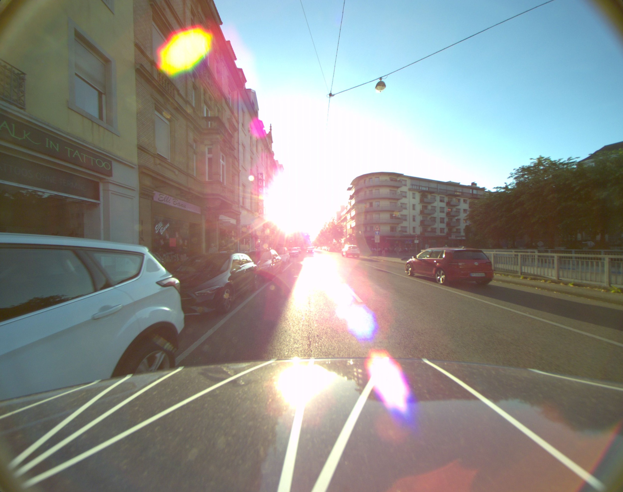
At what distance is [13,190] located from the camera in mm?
4927

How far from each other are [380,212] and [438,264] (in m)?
43.8

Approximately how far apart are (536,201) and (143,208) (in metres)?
27.1

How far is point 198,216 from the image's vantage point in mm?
12407

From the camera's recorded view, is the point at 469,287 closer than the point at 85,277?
No

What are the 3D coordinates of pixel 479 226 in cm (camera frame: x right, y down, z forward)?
(1749, -227, 2289)

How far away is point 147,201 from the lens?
8.69m

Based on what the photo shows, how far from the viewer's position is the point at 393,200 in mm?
50732

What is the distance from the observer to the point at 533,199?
18.5 metres

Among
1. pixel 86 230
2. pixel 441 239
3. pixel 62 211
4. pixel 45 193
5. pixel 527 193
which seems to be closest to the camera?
pixel 45 193

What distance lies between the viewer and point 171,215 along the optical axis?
10062 mm

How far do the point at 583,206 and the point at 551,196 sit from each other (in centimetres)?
188

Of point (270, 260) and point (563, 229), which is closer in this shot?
point (270, 260)

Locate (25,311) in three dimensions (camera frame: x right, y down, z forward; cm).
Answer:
(-224, 49, 171)

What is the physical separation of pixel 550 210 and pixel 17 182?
28783 millimetres

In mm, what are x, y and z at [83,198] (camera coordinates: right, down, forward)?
(-6861, -1502, 6537)

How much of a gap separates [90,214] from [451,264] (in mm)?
12092

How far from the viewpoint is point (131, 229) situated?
7.92 meters

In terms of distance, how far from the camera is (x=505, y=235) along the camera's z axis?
20836 mm

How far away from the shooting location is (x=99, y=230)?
6.95m

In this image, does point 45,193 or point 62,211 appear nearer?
point 45,193

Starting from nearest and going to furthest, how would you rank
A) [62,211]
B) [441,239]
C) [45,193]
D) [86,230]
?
[45,193] → [86,230] → [62,211] → [441,239]

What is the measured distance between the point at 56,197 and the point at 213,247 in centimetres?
698
